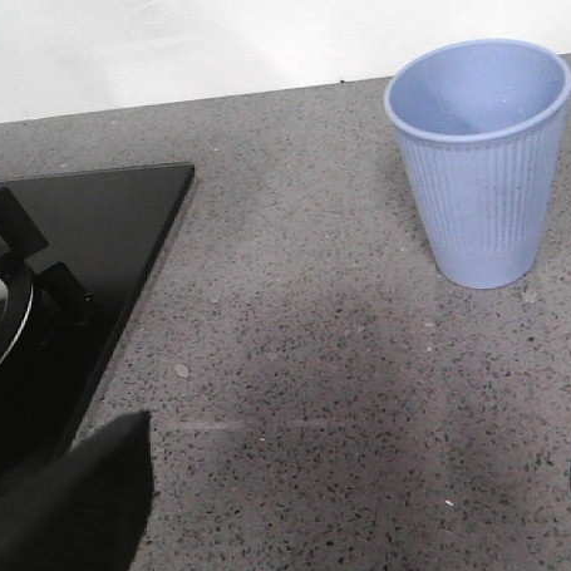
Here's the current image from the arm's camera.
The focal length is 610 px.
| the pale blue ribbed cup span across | 2.8 inches |
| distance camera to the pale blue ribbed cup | 11.9 inches |
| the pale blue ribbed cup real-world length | 4.6 inches |
